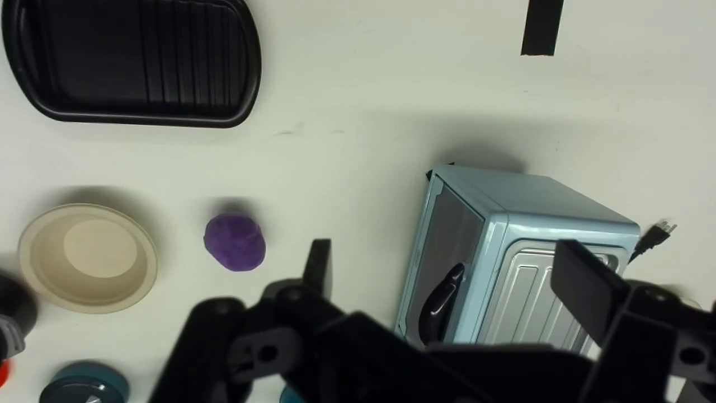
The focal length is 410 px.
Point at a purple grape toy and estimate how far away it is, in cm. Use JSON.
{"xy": [235, 242], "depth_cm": 51.5}
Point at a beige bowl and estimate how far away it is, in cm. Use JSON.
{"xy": [88, 253], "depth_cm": 54.7}
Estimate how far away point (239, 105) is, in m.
0.495
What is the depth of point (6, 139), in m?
0.479
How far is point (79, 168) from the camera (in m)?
0.505
